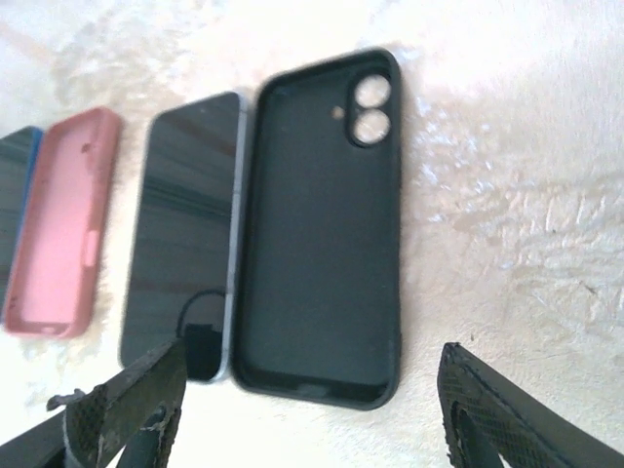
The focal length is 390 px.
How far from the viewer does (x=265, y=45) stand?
0.216 metres

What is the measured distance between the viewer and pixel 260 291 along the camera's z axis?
0.173 metres

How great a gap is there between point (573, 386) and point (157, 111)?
0.829ft

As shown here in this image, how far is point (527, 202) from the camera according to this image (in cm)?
13.8

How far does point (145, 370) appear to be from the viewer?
7.6 centimetres

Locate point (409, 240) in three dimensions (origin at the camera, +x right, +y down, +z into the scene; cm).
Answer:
(4.0, 0.3, 15.3)

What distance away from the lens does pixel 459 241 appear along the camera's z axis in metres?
0.145

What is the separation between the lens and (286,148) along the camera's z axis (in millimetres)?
186

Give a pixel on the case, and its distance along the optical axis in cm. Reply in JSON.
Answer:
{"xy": [323, 244], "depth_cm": 16.5}

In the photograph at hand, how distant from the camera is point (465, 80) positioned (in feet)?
0.523

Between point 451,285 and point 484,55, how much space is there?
97 mm

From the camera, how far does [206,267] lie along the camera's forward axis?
0.616 feet

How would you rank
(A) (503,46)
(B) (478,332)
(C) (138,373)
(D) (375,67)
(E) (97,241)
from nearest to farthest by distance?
(C) (138,373)
(B) (478,332)
(A) (503,46)
(D) (375,67)
(E) (97,241)

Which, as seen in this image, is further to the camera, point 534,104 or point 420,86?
point 420,86

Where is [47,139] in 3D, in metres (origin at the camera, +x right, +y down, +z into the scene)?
(-0.193, -0.068, 0.281)

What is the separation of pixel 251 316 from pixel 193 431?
61mm

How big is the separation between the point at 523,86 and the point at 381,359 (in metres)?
0.119

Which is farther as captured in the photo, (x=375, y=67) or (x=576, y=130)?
(x=375, y=67)
